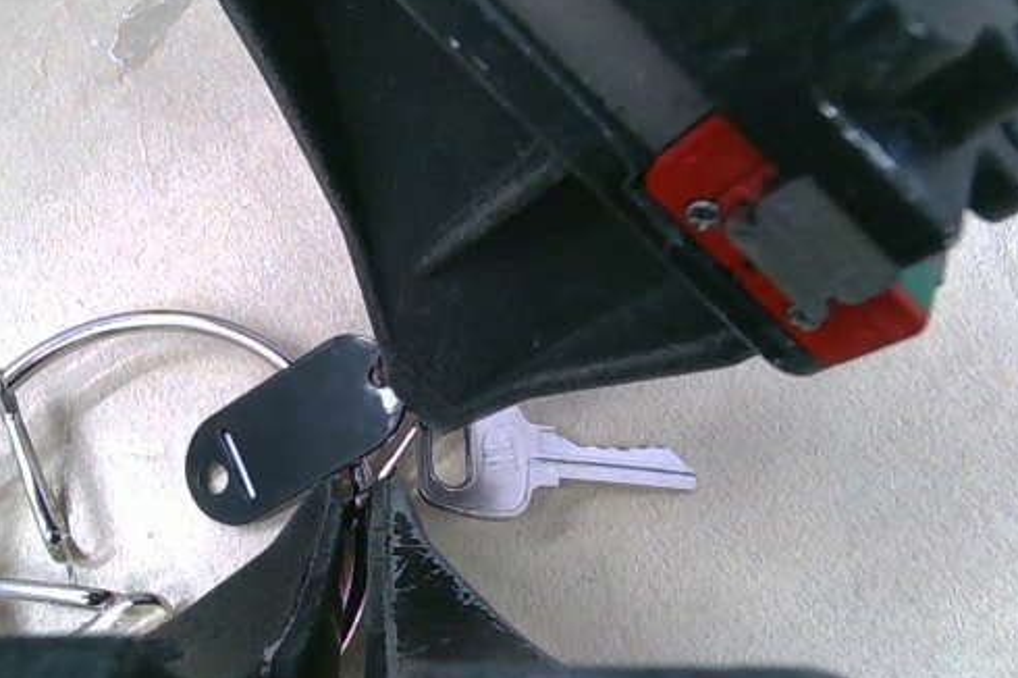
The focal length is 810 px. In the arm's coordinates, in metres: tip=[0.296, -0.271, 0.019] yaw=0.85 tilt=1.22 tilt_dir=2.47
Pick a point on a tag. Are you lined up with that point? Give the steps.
Tag: pixel (289, 462)
Where the gripper would land if lowered straight down: (368, 505)
Offset right in the picture ≈ -0.012 m
Offset up in the picture ≈ 0.006 m
Picture right, in the arm's axes = (cos(yaw), sin(yaw)) = (cos(0.85), sin(0.85)) = (0.660, 0.751)
Picture up, in the arm's axes = (-sin(yaw), cos(yaw)) = (-0.751, 0.660)
Move = offset right × picture right + offset up × picture up = -0.012 × (0.660, 0.751) + 0.006 × (-0.751, 0.660) = (-0.012, -0.005) m
Target = tip + move = (0.296, -0.271) + (-0.012, -0.005) = (0.284, -0.276) m
Length of the move = √((-0.012)² + (-0.005)²) = 0.013 m
Lined up (within 0.02 m)? 0.013 < 0.02, so yes
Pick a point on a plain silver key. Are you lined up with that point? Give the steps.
Plain silver key: pixel (551, 464)
Where the gripper would land if lowered straight down: (368, 505)
Offset right in the picture ≈ 0.034 m
Offset up in the picture ≈ 0.006 m
Picture right, in the arm's axes = (cos(yaw), sin(yaw)) = (cos(0.85), sin(0.85)) = (0.660, 0.751)
Picture up, in the arm's axes = (-sin(yaw), cos(yaw)) = (-0.751, 0.660)
Move = offset right × picture right + offset up × picture up = 0.034 × (0.660, 0.751) + 0.006 × (-0.751, 0.660) = (0.018, 0.029) m
Target = tip + move = (0.296, -0.271) + (0.018, 0.029) = (0.314, -0.242) m
Length of the move = √(0.018² + 0.029²) = 0.034 m
Lined up (within 0.02 m)? 0.034 ≥ 0.02, so no
